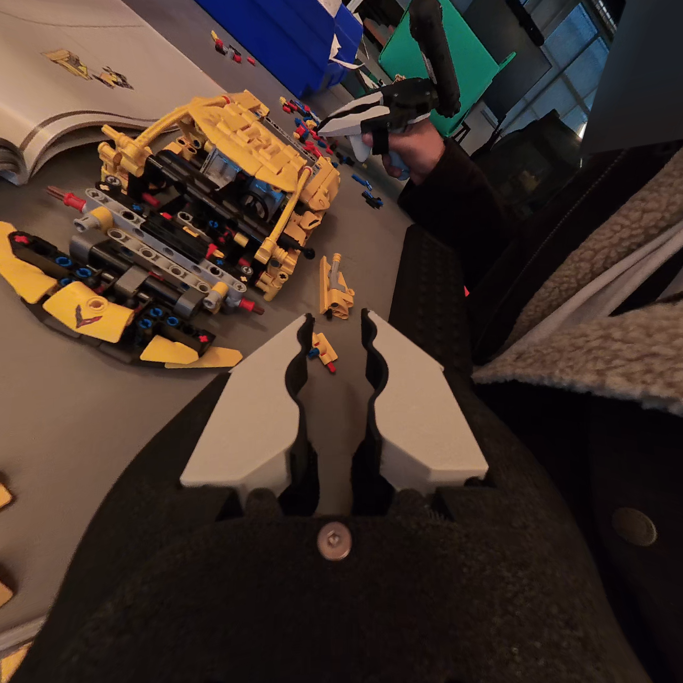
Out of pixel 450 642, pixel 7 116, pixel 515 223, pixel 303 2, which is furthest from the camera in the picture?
pixel 515 223

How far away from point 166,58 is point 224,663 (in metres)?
0.436

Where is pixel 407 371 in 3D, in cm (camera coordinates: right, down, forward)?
(2.2, 1.0, 9.5)

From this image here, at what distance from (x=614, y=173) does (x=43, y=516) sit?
0.422 metres

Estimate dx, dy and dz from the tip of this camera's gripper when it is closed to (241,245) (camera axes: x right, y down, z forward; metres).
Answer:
(-0.064, -0.046, 0.030)

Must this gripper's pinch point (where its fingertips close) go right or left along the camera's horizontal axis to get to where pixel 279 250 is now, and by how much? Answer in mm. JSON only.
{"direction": "left", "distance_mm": 39}

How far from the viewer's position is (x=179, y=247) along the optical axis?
15.4cm

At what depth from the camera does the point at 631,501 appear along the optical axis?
0.547ft

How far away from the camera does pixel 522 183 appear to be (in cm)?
107.9

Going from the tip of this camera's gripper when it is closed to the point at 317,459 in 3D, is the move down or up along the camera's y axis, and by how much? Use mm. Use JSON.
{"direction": "down", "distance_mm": 87}

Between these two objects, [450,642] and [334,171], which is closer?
[450,642]

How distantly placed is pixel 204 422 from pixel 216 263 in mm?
119

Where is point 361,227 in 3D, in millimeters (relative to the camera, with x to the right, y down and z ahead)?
(26, -143, 361)

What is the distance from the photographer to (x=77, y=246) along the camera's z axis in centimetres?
12.8

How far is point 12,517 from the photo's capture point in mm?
99

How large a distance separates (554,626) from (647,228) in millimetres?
306

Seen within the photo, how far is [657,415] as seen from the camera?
0.515 feet

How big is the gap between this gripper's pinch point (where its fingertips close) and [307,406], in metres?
0.072

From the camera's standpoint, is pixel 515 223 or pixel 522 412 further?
pixel 515 223

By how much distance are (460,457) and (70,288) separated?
0.500ft

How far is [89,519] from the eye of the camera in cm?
10.9

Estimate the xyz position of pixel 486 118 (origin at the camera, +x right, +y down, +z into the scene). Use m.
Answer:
(2.524, -3.874, 4.989)

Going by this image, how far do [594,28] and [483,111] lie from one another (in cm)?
160.5

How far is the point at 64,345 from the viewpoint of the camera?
0.130m

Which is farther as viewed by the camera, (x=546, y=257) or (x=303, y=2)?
(x=303, y=2)

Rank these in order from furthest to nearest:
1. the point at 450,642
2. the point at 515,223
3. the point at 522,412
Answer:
the point at 515,223
the point at 522,412
the point at 450,642

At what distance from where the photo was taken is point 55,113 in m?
0.153
